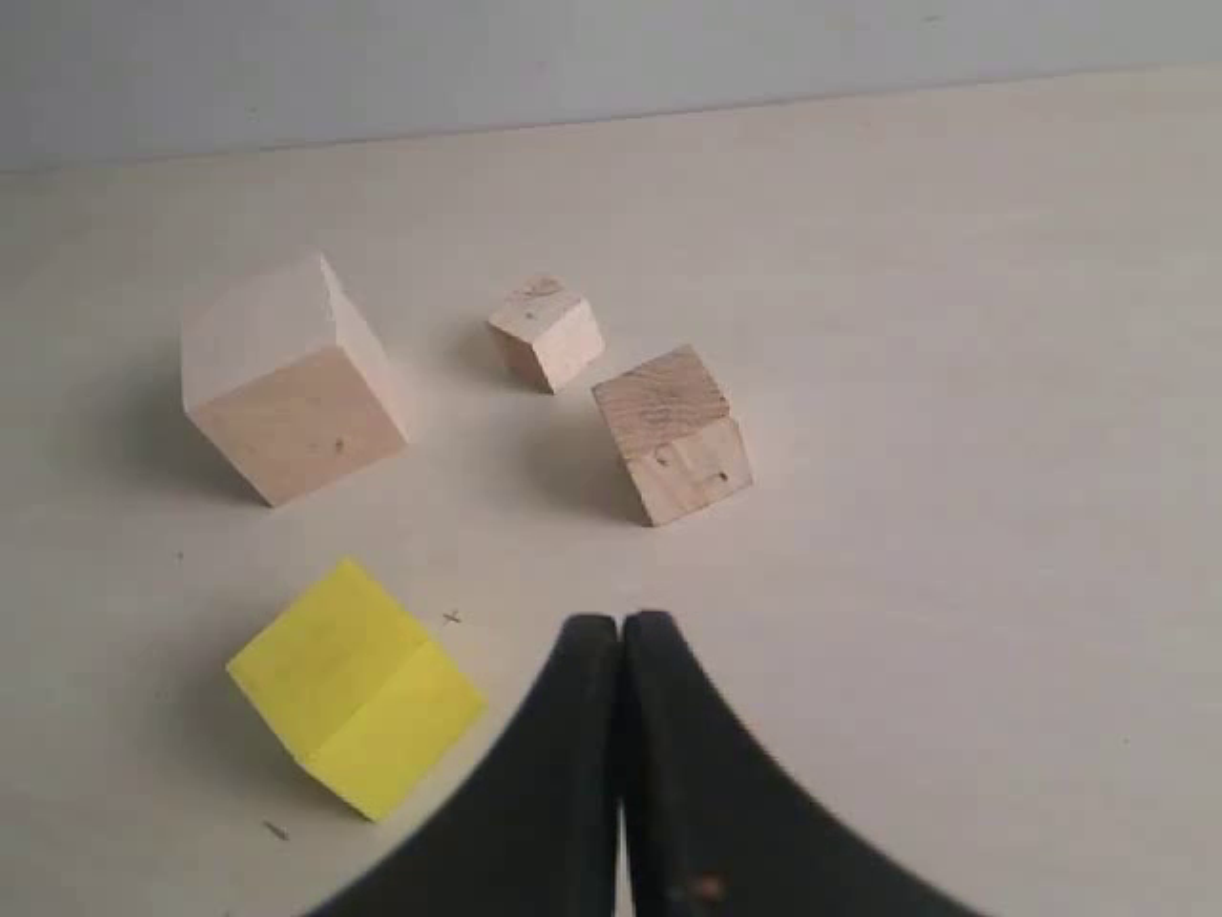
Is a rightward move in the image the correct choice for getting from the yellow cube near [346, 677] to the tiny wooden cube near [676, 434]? Yes
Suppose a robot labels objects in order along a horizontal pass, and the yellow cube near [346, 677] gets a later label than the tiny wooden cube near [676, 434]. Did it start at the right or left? Right
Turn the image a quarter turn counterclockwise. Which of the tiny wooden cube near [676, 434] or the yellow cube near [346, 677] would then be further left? The tiny wooden cube
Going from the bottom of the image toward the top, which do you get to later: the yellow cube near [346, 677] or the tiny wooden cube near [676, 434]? The tiny wooden cube
